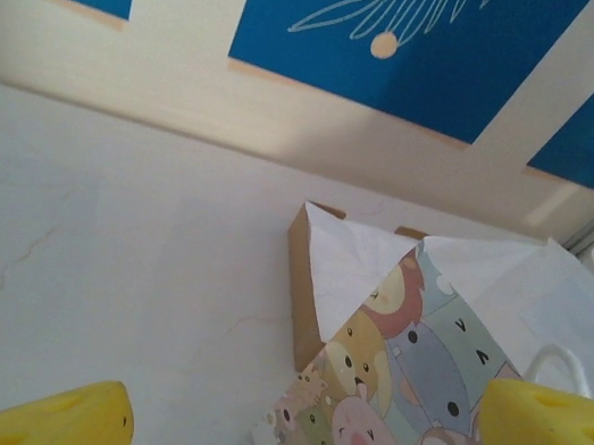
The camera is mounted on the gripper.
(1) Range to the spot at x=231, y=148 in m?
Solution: That's 0.683 metres.
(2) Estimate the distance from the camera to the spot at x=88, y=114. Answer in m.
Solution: Roughly 0.590 metres.
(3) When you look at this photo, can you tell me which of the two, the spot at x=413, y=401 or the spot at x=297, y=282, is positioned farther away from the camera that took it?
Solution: The spot at x=297, y=282 is the more distant one.
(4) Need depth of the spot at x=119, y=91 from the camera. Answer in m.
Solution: That's 0.601 metres.
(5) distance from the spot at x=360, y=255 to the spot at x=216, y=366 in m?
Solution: The distance is about 0.221 metres.
